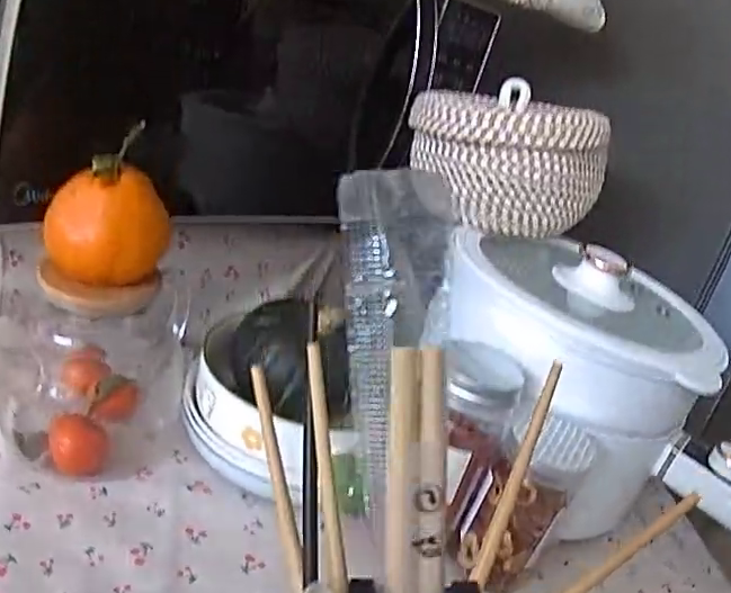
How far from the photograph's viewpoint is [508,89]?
1.922ft

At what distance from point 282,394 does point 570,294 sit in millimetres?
215

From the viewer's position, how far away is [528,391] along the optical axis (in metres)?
0.441

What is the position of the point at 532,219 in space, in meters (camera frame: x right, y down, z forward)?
(0.129, -0.063, 0.534)

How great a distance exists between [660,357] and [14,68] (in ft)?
1.550

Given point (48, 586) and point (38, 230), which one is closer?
point (48, 586)

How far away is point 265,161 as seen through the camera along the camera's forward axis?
0.592 meters

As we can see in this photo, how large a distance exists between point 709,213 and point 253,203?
1.519 feet

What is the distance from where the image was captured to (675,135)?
2.287ft

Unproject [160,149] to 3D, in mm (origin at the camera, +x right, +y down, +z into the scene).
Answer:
(-159, -119, 520)

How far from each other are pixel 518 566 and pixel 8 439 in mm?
359

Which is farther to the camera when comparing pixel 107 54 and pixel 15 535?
pixel 107 54

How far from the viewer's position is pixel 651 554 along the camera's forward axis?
51.5cm

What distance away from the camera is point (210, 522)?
0.423 meters

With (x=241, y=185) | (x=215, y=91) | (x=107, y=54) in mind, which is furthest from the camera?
(x=241, y=185)

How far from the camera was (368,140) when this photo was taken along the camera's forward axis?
64.6 centimetres

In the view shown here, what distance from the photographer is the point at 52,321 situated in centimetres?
39.9

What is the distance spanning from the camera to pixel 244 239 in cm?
65.8

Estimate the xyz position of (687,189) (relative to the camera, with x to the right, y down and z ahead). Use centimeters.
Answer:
(34.2, -12.7, 68.9)

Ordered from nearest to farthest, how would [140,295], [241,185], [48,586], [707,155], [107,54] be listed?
[48,586] < [140,295] < [107,54] < [241,185] < [707,155]

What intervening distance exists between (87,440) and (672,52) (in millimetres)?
690

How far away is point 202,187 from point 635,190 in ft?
1.538

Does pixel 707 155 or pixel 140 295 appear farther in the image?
pixel 707 155
